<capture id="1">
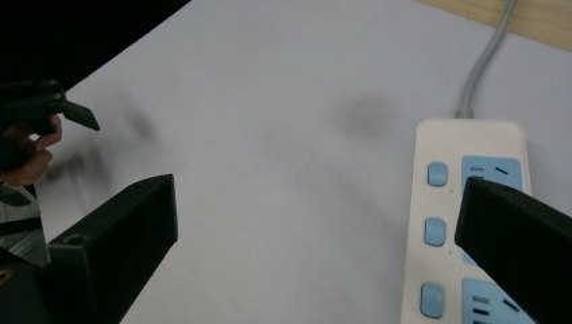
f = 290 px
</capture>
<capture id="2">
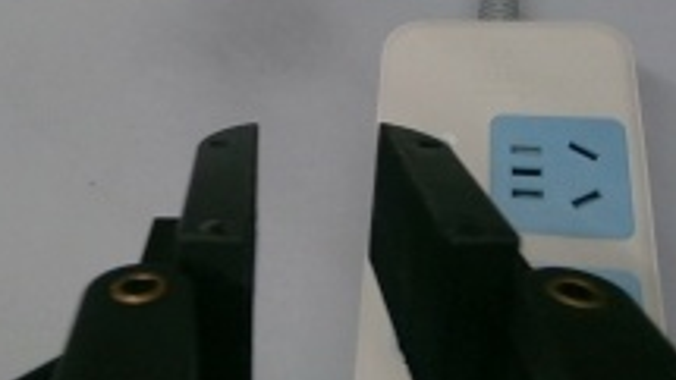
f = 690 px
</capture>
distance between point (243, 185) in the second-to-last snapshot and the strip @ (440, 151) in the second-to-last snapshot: 174 millimetres
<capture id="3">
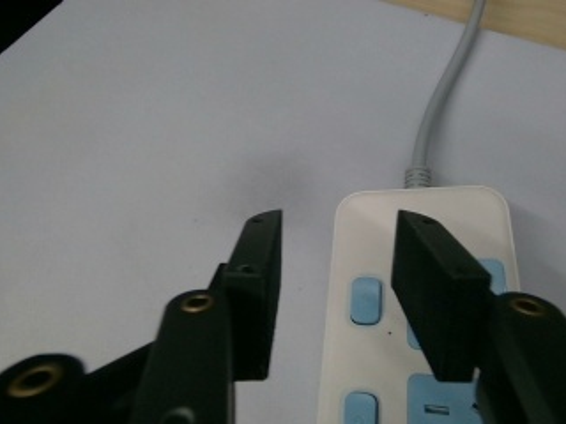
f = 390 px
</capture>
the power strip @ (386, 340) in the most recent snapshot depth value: 139 millimetres
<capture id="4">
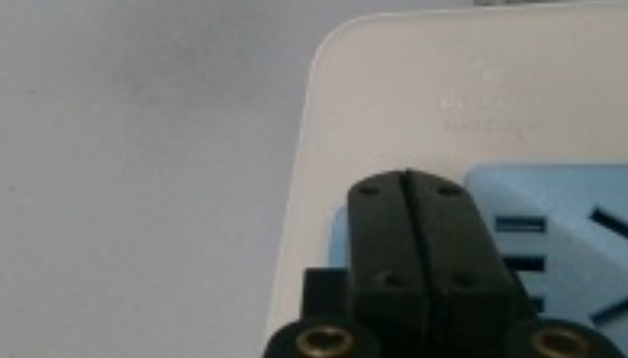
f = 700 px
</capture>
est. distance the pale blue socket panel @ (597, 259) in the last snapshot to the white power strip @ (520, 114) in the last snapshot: 28 millimetres
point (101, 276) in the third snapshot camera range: 241 millimetres
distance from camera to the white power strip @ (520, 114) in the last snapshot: 120 millimetres
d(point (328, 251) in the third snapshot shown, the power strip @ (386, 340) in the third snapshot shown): 63 millimetres
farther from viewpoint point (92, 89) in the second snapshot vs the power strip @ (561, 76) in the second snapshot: Point (92, 89) in the second snapshot
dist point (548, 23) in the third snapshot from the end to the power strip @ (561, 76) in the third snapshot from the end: 19 millimetres
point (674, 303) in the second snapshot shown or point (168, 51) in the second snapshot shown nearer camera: Point (674, 303) in the second snapshot shown
